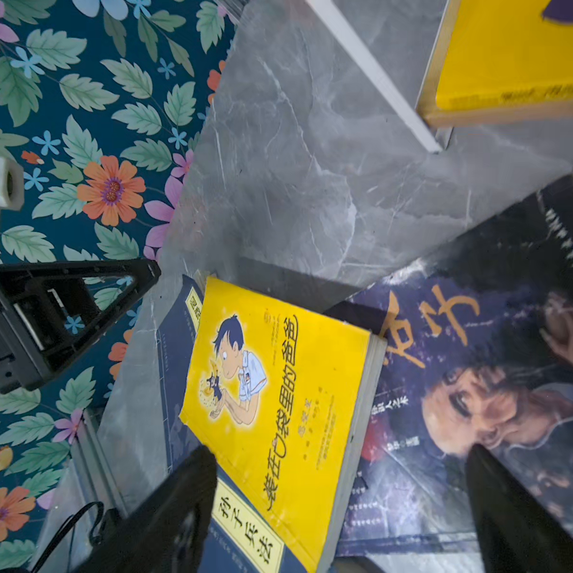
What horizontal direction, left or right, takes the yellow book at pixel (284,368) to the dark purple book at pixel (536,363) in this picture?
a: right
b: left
a
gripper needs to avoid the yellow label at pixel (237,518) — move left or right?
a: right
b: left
a
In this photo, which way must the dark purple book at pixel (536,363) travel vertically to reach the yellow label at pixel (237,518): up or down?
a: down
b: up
a
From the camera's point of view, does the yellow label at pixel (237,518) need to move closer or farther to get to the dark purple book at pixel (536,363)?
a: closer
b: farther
a
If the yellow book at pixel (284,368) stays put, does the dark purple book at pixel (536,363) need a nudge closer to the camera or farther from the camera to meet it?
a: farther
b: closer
a
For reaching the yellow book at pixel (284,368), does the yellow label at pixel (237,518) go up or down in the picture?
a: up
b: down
a
